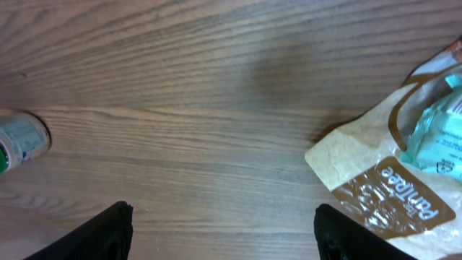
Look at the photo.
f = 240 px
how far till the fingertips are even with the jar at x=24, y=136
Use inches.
8.0 inches

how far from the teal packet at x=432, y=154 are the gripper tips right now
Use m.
0.176 meters

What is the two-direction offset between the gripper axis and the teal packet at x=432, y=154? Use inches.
6.1 inches right, then 0.8 inches down

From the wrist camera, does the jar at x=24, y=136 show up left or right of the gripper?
left

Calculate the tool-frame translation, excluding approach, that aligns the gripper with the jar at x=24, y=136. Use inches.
10.8 inches left, then 2.6 inches down

